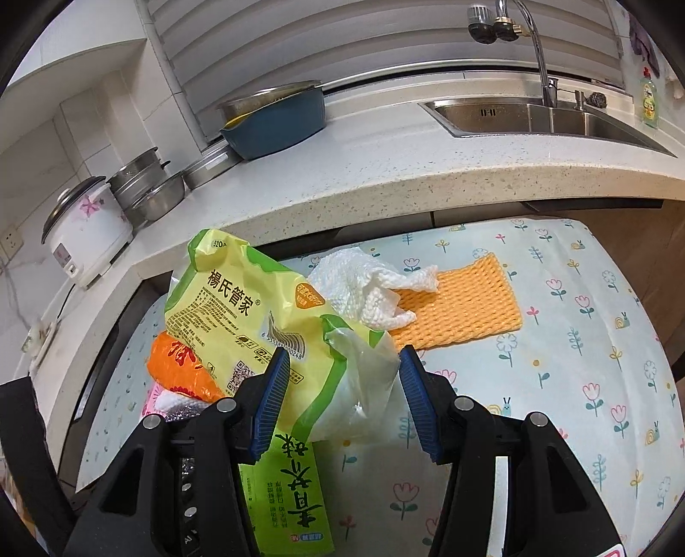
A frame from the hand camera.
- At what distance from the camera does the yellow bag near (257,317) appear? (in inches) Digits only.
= 5.8
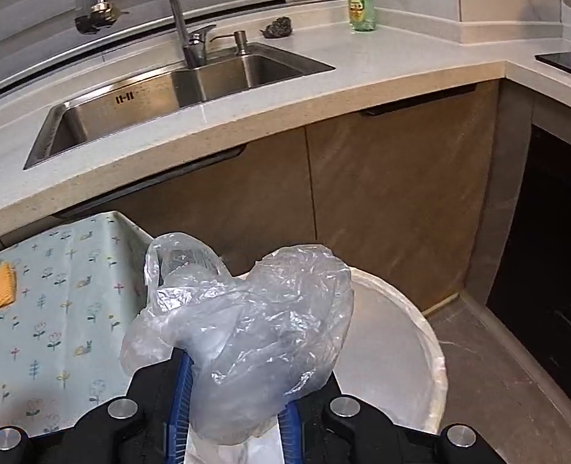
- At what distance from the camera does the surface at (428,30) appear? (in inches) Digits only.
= 33.1
